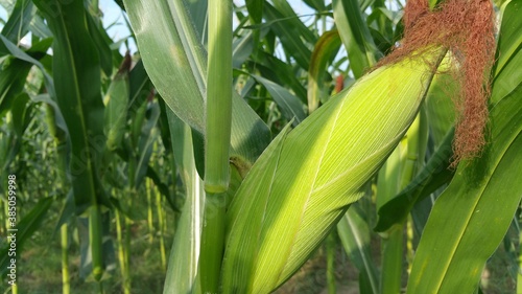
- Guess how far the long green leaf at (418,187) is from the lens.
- Close to 29.1 in.
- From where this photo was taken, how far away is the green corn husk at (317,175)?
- The depth is 23.5 in.
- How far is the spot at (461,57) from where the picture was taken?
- Depth: 24.9 in.
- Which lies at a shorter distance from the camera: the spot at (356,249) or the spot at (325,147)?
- The spot at (325,147) is in front.
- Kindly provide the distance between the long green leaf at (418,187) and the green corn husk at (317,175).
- Best guess: 6.9 in.
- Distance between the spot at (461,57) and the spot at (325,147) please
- I get 5.3 in.
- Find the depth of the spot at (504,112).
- 26.2 in.
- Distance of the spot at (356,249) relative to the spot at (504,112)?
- Roughly 14.2 in in a straight line.
